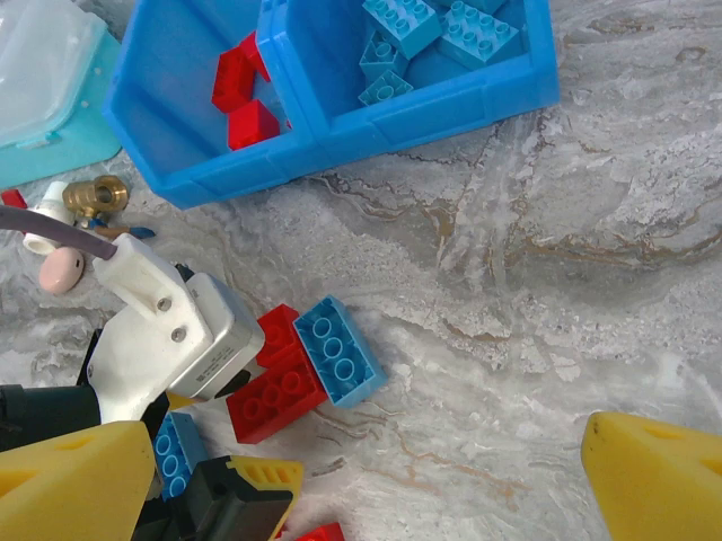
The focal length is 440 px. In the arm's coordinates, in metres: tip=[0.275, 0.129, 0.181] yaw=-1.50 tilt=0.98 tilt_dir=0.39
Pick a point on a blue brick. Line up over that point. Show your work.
Blue brick: pixel (350, 371)
Where the gripper would land: (505, 467)
Gap right in the image ≈ -0.081 m
Gap up in the image ≈ 0.057 m
Image right, in the arm's axes = (cos(yaw), sin(yaw)) = (cos(-1.50), sin(-1.50)) = (0.071, -0.997)
Image up, in the arm's axes = (-sin(yaw), cos(yaw)) = (0.997, 0.071)
Move = gap right · image right + gap up · image up = -0.081 · (0.071, -0.997) + 0.057 · (0.997, 0.071) = (0.051, 0.085) m
Target = tip + move = (0.275, 0.129) + (0.051, 0.085) = (0.326, 0.214) m
Length of the move = √(0.051² + 0.085²) = 0.099 m
Lined up to begin with (within 0.02 m)? 0.099 ≥ 0.02, so no
